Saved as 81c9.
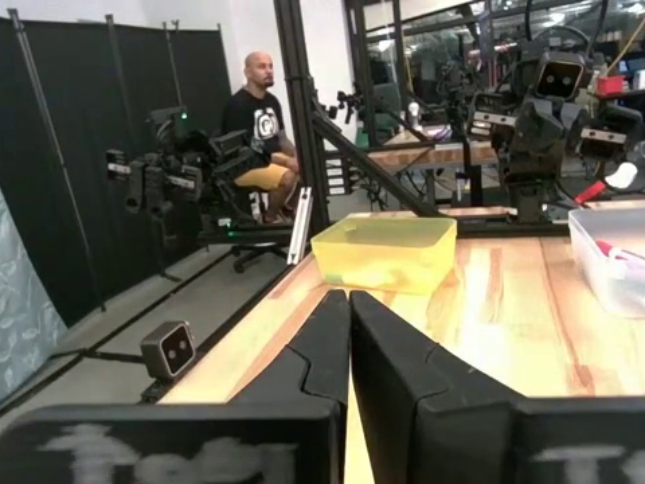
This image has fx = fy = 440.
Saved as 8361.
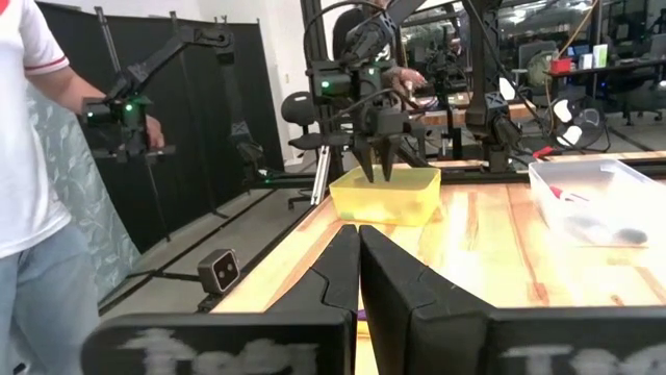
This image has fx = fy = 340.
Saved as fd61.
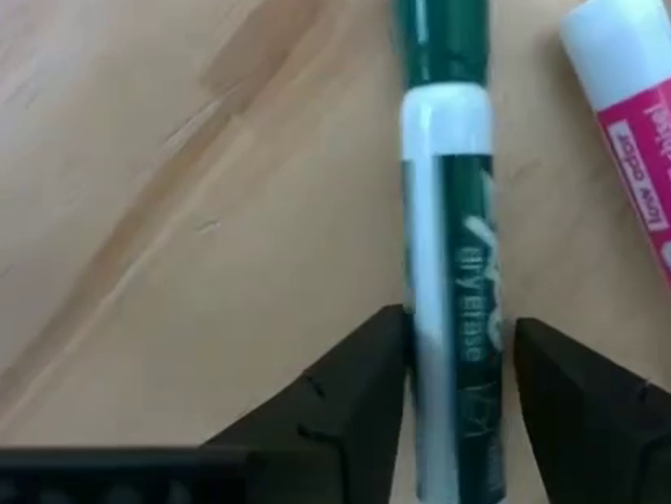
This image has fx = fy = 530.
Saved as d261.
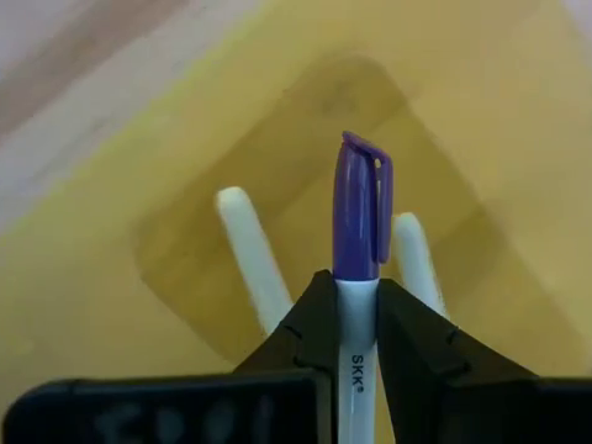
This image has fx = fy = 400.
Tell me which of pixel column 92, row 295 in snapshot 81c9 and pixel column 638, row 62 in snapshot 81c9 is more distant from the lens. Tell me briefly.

Looks like pixel column 638, row 62 in snapshot 81c9.

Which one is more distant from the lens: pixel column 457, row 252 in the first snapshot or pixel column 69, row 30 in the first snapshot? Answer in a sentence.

I think pixel column 69, row 30 in the first snapshot.

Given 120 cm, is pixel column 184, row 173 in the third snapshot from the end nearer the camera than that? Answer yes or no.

No.

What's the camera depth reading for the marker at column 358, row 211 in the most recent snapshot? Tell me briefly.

10.0 cm from the camera.

